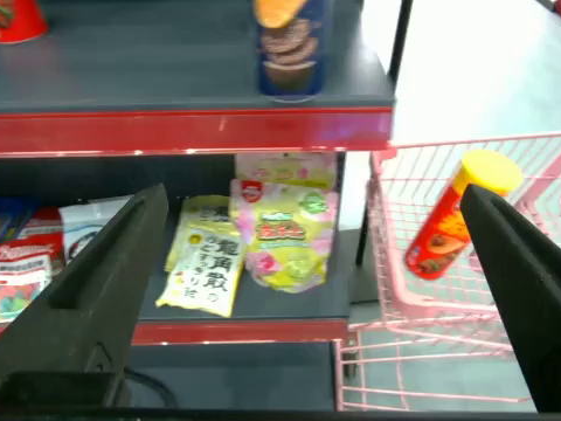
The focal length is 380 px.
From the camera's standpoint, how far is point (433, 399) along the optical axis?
3.218 ft

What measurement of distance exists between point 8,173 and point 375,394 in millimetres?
982

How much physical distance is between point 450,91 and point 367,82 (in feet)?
6.667

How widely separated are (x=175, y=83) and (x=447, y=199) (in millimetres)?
361

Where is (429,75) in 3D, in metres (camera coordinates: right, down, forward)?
(0.869, -0.790, 2.236)

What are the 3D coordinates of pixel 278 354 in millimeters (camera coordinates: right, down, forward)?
(-7, 381, 1006)

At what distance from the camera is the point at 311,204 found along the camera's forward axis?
58.7cm

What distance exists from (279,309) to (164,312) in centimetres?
20.0

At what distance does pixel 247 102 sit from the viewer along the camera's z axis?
349 mm

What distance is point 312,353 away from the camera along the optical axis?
3.301ft

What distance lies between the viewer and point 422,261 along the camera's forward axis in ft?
1.881

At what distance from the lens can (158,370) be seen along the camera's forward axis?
3.234ft

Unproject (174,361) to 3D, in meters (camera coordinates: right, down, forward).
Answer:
(-0.278, 0.397, 0.998)

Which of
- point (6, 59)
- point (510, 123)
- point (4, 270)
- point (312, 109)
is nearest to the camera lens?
point (312, 109)

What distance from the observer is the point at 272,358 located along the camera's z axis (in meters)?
1.000

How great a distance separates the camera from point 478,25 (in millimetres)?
2703

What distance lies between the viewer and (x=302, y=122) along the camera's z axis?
0.353 meters

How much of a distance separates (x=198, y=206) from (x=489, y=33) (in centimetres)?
268.9

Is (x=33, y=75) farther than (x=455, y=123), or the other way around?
(x=455, y=123)

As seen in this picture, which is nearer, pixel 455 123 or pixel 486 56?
pixel 455 123

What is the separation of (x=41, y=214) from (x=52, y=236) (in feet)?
0.433

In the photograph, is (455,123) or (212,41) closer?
(212,41)

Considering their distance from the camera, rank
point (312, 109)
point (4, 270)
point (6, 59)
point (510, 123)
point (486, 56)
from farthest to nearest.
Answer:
point (486, 56), point (510, 123), point (4, 270), point (6, 59), point (312, 109)
